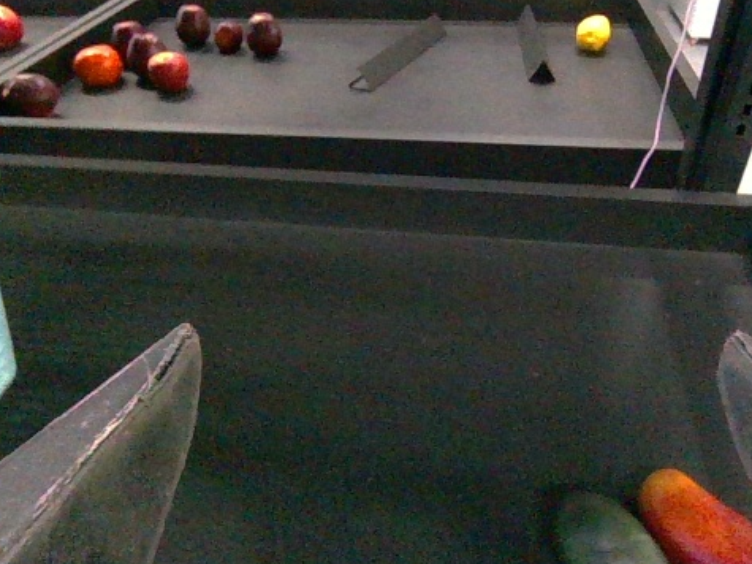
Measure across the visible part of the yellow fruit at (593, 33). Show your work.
Real size ≈ 8.4 cm
Opposite edges: (593, 15), (593, 56)
Apparent size = 56 - 15 = 41 px
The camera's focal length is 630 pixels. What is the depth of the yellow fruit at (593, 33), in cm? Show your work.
Distance from the camera = focal length × real size / apparent size = 630 × 8.4 / 41 = 129.1 cm
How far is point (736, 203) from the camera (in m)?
0.73
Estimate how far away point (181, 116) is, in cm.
109.7
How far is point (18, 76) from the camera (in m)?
1.08
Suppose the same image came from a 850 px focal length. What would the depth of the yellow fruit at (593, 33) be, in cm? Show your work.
Distance from the camera = focal length × real size / apparent size = 850 × 8.4 / 41 = 174.1 cm
